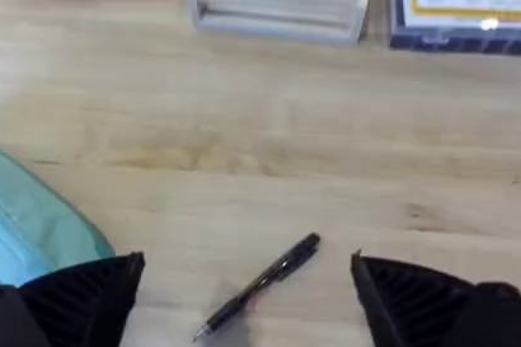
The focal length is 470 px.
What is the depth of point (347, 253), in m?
0.425
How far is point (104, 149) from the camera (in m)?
0.469
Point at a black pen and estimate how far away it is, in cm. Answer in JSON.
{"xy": [295, 258], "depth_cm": 41.5}
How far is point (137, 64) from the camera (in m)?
0.504
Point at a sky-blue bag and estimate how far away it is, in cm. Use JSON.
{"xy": [18, 228], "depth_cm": 34.5}
